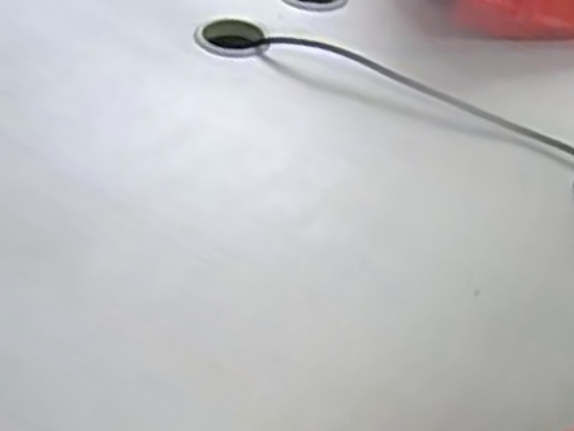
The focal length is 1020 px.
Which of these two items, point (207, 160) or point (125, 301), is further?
point (207, 160)

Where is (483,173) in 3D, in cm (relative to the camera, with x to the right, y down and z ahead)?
(15.1, -3.2, 79.4)

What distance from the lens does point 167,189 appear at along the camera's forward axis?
2.476ft

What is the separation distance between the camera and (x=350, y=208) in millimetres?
765

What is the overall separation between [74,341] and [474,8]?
0.49 m

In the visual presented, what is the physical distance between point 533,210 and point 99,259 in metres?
0.32

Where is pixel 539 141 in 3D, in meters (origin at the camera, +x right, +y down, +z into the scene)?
(0.204, -0.060, 0.834)

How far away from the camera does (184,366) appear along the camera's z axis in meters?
0.67

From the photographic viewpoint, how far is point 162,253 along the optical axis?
717mm

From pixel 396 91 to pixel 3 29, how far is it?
0.35 m

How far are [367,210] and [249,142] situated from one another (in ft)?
0.37

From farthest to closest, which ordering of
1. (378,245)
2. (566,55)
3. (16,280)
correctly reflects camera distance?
1. (566,55)
2. (378,245)
3. (16,280)

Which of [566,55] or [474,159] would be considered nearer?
[474,159]

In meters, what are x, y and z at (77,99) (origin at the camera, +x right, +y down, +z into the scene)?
(-0.167, -0.092, 0.803)

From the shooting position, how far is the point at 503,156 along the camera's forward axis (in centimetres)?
81.4

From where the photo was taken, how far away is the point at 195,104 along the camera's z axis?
2.704 feet

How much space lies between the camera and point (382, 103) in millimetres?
868

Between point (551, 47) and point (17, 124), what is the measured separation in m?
0.51

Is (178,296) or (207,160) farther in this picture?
(207,160)

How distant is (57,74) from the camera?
0.83 metres

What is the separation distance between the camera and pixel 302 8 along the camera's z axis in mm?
988

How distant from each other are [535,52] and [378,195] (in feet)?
0.97

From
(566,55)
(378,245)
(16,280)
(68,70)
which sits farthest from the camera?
(566,55)
